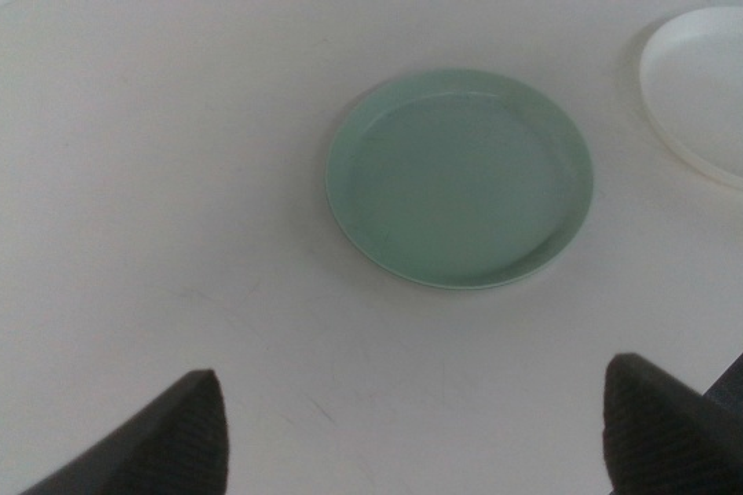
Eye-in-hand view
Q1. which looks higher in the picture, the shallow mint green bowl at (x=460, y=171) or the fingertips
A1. The shallow mint green bowl at (x=460, y=171).

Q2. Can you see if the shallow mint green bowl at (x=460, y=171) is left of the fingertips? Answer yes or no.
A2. No.

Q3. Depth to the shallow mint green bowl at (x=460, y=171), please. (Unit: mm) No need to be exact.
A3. 463 millimeters.

